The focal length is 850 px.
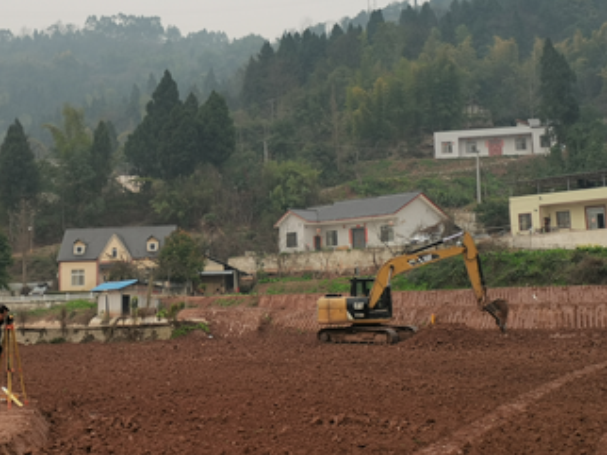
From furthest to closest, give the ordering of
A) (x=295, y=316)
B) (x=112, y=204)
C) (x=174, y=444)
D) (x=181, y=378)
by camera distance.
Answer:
(x=112, y=204) → (x=295, y=316) → (x=181, y=378) → (x=174, y=444)

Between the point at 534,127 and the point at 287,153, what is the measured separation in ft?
74.0

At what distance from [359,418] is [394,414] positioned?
2.16ft

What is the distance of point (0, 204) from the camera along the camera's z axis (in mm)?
67305

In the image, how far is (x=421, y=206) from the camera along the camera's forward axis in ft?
175

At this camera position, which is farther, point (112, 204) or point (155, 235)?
point (112, 204)

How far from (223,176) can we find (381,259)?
24.1m

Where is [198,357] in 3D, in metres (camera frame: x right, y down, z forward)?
(-2.92, 3.59, 23.82)

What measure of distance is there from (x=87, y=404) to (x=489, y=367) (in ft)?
29.8

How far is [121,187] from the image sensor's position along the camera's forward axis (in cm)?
7034

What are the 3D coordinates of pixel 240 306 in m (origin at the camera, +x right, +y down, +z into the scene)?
(-2.67, 3.29, 35.86)

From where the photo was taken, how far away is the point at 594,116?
258 feet

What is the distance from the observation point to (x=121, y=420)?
40.8ft

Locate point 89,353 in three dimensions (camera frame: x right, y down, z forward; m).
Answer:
(-6.61, 3.90, 26.23)

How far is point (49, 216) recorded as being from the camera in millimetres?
67856

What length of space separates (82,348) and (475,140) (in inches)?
2208

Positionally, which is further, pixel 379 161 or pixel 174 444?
pixel 379 161

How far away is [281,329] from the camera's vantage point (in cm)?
3292

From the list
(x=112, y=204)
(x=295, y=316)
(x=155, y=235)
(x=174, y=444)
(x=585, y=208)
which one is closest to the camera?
(x=174, y=444)

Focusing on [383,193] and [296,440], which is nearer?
[296,440]

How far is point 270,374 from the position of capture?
61.4 feet

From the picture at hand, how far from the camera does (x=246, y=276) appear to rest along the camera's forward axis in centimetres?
4990

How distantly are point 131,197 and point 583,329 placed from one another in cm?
4857
